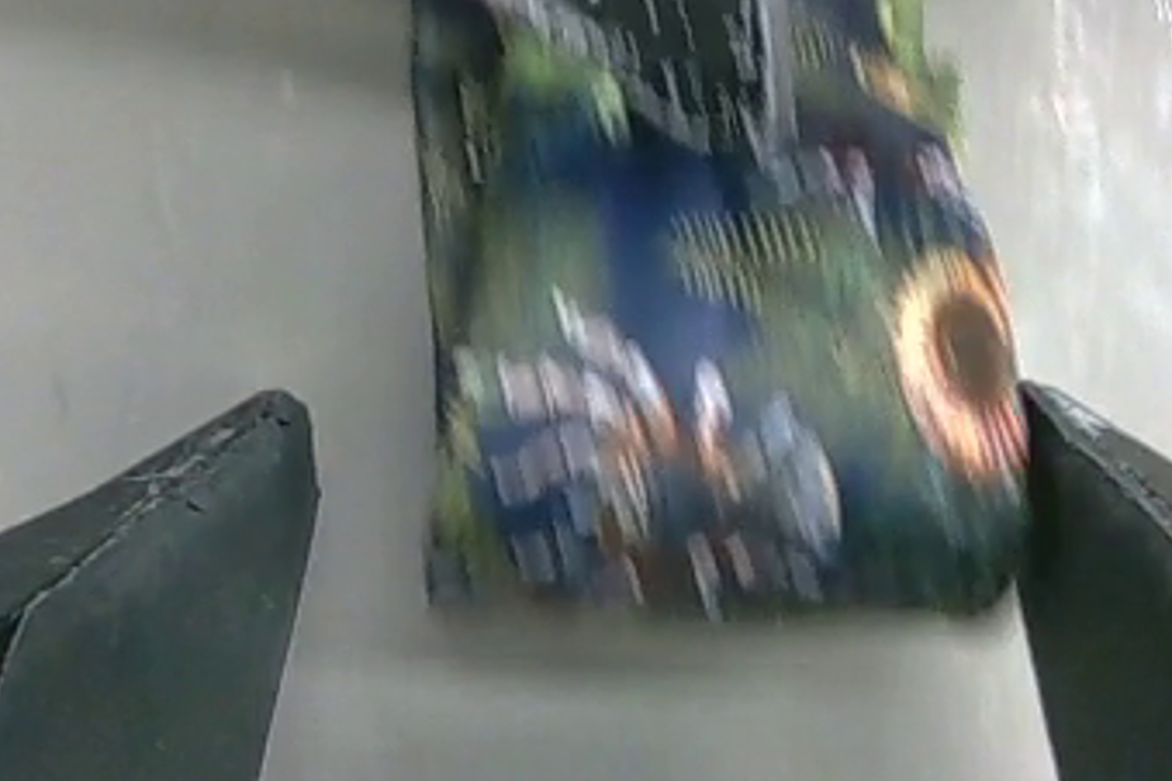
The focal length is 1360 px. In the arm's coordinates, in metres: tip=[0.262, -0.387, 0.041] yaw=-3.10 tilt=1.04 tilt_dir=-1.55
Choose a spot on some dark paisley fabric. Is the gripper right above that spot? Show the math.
Dark paisley fabric: pixel (731, 371)
Where the gripper would land: (652, 424)
Error right in the image ≈ 0.007 m
Error up in the image ≈ 0.005 m
Image right, in the arm's axes = (cos(yaw), sin(yaw)) = (cos(-3.10), sin(-3.10)) = (-0.999, -0.042)
Image up, in the arm's axes = (-sin(yaw), cos(yaw)) = (0.042, -0.999)
Move = error right * image right + error up * image up = 0.007 * (-0.999, -0.042) + 0.005 * (0.042, -0.999) = (-0.007, -0.005) m
New position = tip + move = (0.262, -0.387) + (-0.007, -0.005) = (0.255, -0.392) m
Distance to move = sqrt((-0.007)^2 + (-0.005)^2) = 0.009 m
Lined up (within 0.02 m)? 0.009 < 0.02, so yes
